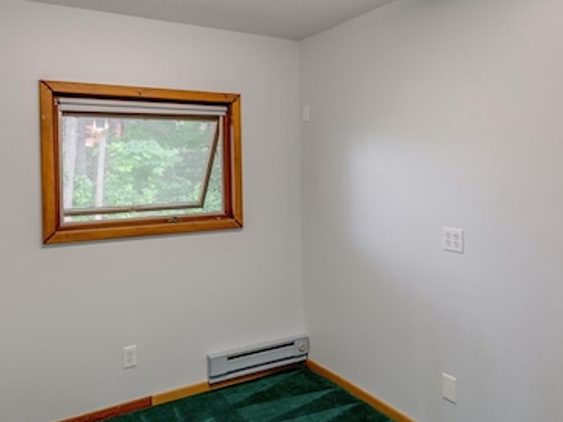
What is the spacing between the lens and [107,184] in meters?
2.85

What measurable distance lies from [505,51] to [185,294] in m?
2.20

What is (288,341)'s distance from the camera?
11.3 ft

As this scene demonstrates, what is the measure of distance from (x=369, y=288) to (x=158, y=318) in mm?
1328

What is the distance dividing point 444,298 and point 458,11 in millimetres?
1399

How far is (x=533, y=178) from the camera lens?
6.85ft

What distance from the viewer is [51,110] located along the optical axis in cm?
258

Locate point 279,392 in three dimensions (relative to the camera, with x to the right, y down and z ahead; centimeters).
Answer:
(-2, 120, 311)

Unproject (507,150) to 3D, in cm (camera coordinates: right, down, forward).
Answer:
(99, -26, 218)

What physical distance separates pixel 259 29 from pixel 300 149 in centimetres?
85

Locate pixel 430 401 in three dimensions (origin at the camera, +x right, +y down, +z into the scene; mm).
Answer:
(798, 1026, 2572)

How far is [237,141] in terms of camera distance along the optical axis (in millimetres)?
3220

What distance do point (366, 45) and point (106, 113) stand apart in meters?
1.58

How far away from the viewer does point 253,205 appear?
131 inches

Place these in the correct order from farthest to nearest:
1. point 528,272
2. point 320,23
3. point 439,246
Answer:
point 320,23 > point 439,246 > point 528,272

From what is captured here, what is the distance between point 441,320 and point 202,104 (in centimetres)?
191

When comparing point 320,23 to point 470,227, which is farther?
point 320,23

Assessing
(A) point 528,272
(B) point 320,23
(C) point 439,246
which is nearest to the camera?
(A) point 528,272

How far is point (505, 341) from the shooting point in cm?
219

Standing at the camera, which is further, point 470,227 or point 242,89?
point 242,89

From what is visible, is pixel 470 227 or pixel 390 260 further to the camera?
pixel 390 260

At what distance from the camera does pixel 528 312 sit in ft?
6.89

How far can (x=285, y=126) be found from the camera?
3.44 metres
